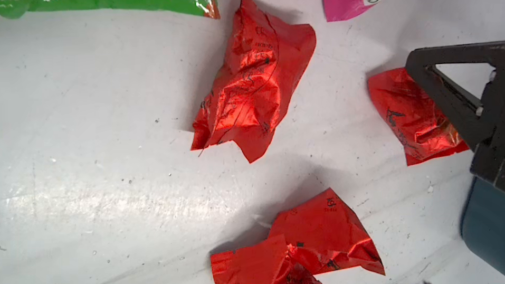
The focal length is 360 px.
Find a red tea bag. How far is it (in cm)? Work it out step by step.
Location: (271, 47)
Edge pixels: (219, 71), (290, 98)
Apparent span = √((290 − 219)² + (98 − 71)²) = 76 px
Physical span ≈ 4.3 cm
Depth = focal length × physical span / apparent span = 360 × 4.3 / 76 = 20.4 cm
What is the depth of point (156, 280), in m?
0.23
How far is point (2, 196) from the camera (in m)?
0.18
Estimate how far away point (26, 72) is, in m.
0.17
